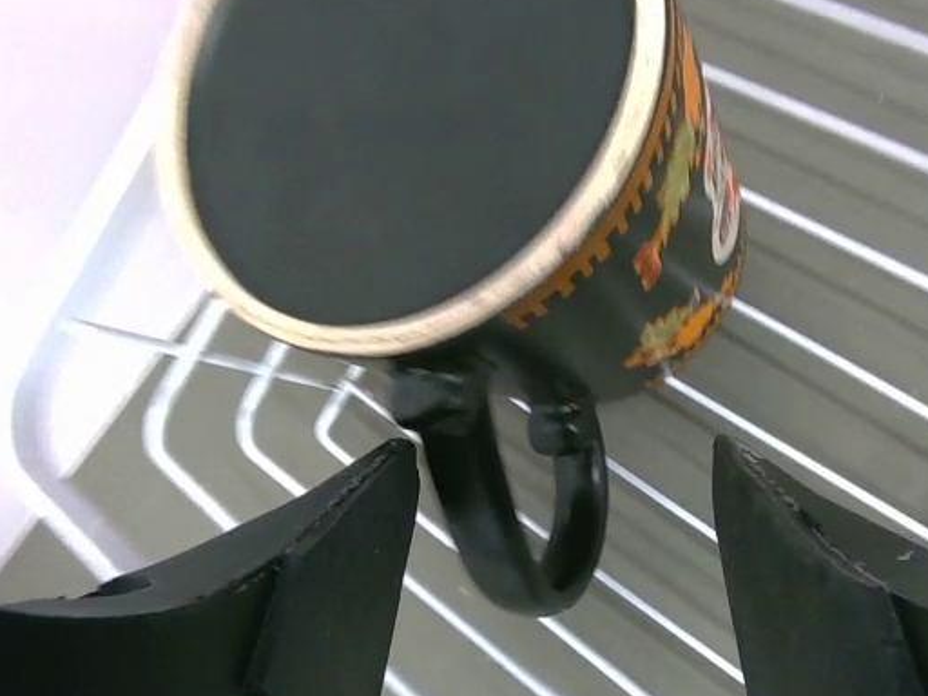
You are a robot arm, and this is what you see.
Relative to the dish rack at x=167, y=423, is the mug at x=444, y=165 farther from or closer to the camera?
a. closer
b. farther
a
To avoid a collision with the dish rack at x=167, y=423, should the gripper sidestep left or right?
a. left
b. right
b
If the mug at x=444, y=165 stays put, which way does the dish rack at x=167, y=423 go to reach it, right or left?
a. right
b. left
a
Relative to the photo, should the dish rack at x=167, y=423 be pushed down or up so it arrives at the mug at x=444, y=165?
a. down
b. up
b
